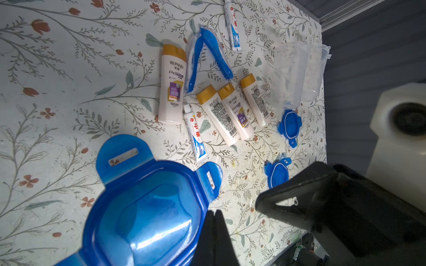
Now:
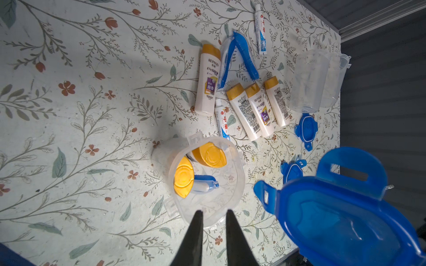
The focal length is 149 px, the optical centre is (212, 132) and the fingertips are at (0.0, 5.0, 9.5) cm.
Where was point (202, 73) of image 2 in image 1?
[163, 77]
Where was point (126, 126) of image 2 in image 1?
[74, 147]
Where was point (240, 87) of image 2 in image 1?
[211, 89]
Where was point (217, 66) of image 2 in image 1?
[182, 68]
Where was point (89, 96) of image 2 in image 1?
[19, 118]
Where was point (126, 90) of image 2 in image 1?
[69, 105]
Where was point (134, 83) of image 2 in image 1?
[79, 97]
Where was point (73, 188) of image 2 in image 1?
[7, 230]
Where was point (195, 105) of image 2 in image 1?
[158, 114]
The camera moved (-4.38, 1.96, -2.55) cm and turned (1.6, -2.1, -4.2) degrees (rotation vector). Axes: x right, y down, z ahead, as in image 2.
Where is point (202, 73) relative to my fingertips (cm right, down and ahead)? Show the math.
In image 1: (163, 77)
Lens distortion: small
With the camera's turn undone = (163, 77) rotated by (-1.6, 2.1, 4.2) degrees = (173, 79)
Shift in x = 173 - 202 = -29 px
Pixels from centre = 173 - 212 = -39 px
Depth = (focal length * move right - pixels from centre * move ahead) / shift = (149 * (-4.38) - (-39) * (-2.55)) / (-29) = (-652.62 - 99.45) / (-29) = -752.07 / (-29) = 25.9 cm
Right of the camera: about -1.7 cm
Down from the camera: about -9.7 cm
Offset = (right, down, depth) - fingertips = (-1.7, -9.7, 25.9) - (0.0, 5.0, 9.5) = (-1.7, -14.7, 16.4) cm
Between the fingers? no
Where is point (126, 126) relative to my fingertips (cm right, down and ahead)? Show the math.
In image 1: (74, 147)
Lens distortion: small
With the camera's turn undone = (74, 147) rotated by (-1.6, 2.1, 4.2) degrees = (83, 141)
Shift in x = 83 - 126 = -43 px
Pixels from centre = 83 - 212 = -129 px
Depth = (focal length * move right - pixels from centre * move ahead) / shift = (149 * (-4.38) - (-129) * (-2.55)) / (-43) = (-652.62 - 328.95) / (-43) = -981.57 / (-43) = 22.8 cm
Right of the camera = (x - centre x) * depth / focal length = (126 - 212) * 22.8 / 149 = -13.2 cm
Down from the camera = (y - centre y) * depth / focal length = (126 - 132) * 22.8 / 149 = -0.9 cm
Offset = (right, down, depth) - fingertips = (-13.2, -0.9, 22.8) - (0.0, 5.0, 9.5) = (-13.2, -5.9, 13.3) cm
Between the fingers? no
